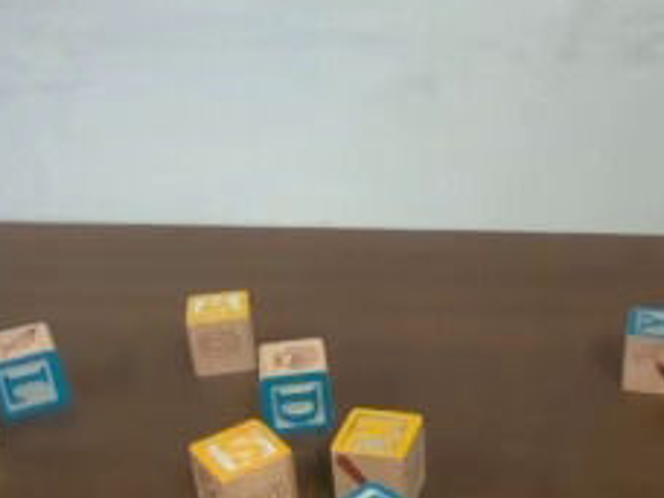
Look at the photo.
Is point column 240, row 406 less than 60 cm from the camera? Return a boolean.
true

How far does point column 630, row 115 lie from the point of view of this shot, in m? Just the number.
0.571

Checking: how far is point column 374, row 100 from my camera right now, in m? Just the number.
0.605

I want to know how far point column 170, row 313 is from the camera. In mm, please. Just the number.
552

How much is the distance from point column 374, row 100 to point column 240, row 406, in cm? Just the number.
23.5

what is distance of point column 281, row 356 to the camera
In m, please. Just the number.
0.432

